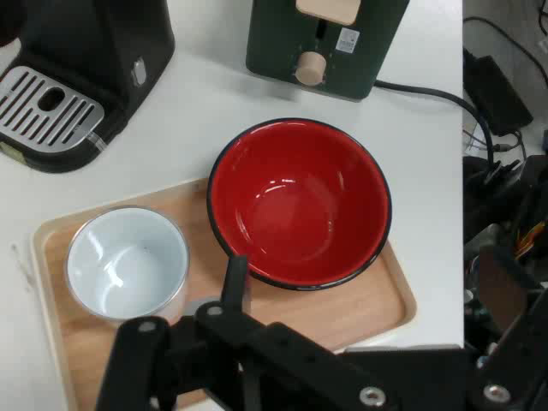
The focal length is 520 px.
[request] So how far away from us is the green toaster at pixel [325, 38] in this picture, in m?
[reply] 0.476 m
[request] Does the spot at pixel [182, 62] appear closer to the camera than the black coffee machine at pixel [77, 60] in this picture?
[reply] No
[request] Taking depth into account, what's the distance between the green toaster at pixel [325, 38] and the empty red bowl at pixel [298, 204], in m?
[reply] 0.154 m
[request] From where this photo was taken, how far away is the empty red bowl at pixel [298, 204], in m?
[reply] 0.491 m
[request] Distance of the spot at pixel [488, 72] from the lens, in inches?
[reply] 52.4 in
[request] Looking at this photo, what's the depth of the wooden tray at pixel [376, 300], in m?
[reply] 0.479 m
